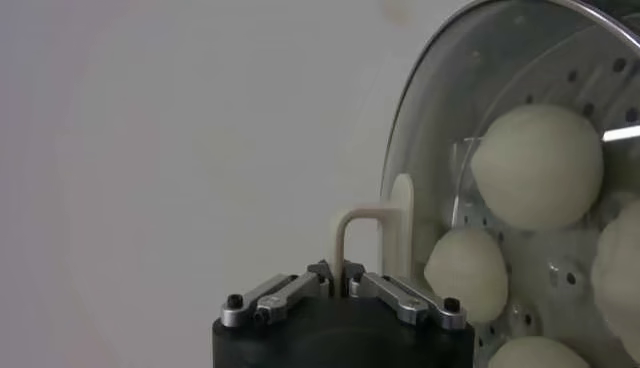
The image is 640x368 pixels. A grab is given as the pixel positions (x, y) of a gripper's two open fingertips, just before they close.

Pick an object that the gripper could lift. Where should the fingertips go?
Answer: [[531, 95], [540, 238]]

